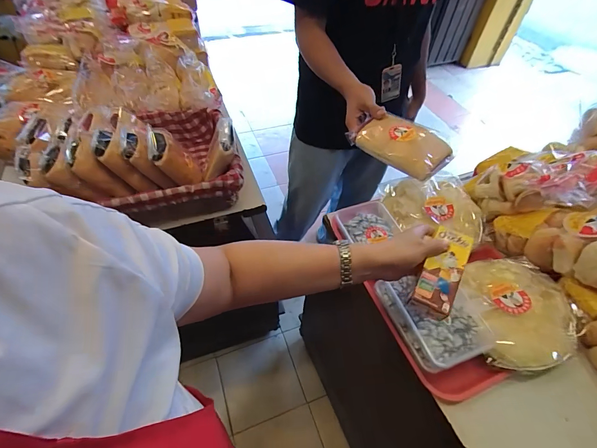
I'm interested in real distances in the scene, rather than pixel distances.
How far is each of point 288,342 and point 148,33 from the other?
1.288 meters

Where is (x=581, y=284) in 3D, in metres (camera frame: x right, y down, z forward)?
(0.500, 0.107, 0.563)

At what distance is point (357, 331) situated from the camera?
1306 millimetres

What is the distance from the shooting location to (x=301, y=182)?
44.04 inches

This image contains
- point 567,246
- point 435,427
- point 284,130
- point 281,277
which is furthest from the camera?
point 284,130

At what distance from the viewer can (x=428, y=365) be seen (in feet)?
1.699

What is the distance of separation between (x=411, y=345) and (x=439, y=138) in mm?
349

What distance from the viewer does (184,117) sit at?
83.6 centimetres

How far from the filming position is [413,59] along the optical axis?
89.5 centimetres

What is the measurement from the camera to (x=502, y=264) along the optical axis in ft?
2.064

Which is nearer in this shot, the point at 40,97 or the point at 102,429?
the point at 102,429

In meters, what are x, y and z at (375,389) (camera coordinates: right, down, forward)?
(0.302, 0.646, 1.241)

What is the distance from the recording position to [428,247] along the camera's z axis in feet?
1.529

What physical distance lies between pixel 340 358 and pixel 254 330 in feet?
1.248

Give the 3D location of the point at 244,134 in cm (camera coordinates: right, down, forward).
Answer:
(-40.5, -67.7, 240.1)

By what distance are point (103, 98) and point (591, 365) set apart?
123.9 cm

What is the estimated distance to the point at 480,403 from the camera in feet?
1.700

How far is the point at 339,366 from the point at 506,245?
87.0 centimetres

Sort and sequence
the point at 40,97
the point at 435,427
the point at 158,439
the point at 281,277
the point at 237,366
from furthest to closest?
the point at 237,366 > the point at 435,427 > the point at 40,97 > the point at 281,277 > the point at 158,439

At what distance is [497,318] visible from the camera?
553 mm

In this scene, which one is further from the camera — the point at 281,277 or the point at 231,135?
the point at 231,135

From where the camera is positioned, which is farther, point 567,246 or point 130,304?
point 567,246

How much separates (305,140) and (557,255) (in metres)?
0.712
